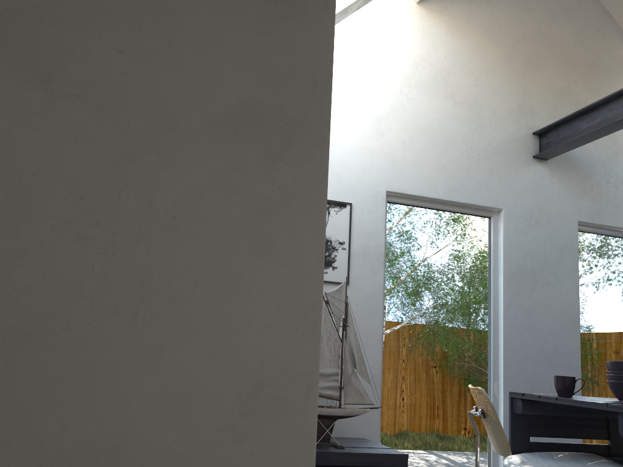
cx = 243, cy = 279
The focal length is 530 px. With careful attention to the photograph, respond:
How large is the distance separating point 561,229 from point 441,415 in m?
1.78

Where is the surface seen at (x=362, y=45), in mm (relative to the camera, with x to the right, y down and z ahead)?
(882, -1723, 3923)

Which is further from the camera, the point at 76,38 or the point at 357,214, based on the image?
the point at 357,214

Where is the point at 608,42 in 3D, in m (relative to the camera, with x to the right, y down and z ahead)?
(3.10, -2.01, 4.52)

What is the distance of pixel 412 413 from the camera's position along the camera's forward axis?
378 centimetres

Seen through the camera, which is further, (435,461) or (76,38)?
(435,461)

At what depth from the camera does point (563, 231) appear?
417 cm

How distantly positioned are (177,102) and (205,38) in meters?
0.24

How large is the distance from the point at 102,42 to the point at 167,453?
1.23 m

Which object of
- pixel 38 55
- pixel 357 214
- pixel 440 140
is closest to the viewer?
pixel 38 55

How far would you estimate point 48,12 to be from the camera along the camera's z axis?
5.19 ft

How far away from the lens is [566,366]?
13.2 feet

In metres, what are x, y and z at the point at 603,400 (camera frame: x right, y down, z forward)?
(1.86, 0.64, 2.79)

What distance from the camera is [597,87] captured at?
4.43 m

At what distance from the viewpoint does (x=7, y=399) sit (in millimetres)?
1434

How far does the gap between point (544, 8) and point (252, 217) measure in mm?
4198

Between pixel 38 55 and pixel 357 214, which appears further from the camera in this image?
pixel 357 214

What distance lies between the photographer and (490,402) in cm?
258

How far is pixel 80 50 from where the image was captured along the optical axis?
159 centimetres

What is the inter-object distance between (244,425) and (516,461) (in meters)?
1.98

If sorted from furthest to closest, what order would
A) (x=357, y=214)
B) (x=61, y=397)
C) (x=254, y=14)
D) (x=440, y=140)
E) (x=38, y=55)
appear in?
1. (x=440, y=140)
2. (x=357, y=214)
3. (x=254, y=14)
4. (x=38, y=55)
5. (x=61, y=397)

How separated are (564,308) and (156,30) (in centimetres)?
378

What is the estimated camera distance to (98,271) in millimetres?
1532
